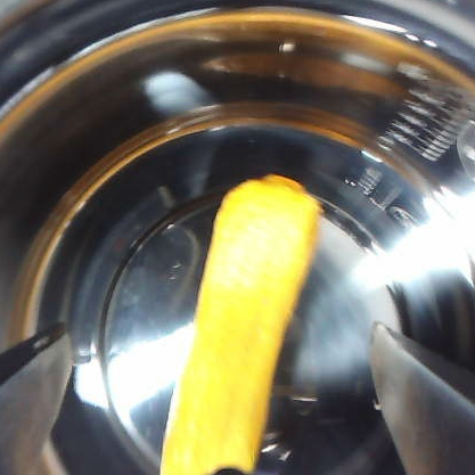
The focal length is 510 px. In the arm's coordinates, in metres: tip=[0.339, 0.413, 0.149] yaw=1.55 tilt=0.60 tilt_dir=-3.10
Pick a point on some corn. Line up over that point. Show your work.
Corn: at (247, 319)
Spot straight below the gripper: (225, 341)
Gap right in the picture ~ 0.008 m
Gap up in the picture ~ 0.007 m
Picture right, in the arm's axes = (cos(yaw), sin(yaw)) = (cos(1.55), sin(1.55)) = (0.021, 1.000)
Picture up, in the arm's axes = (-sin(yaw), cos(yaw)) = (-1.000, 0.021)
Move = gap right * picture right + gap up * picture up = 0.008 * (0.021, 1.000) + 0.007 * (-1.000, 0.021) = (-0.007, 0.008) m
Goal = tip + move = (0.339, 0.413) + (-0.007, 0.008) = (0.332, 0.421) m
Length of the move = sqrt((-0.007)**2 + 0.008**2) = 0.011 m
Already lined up (within 0.02 m)? 0.011 < 0.02, so yes
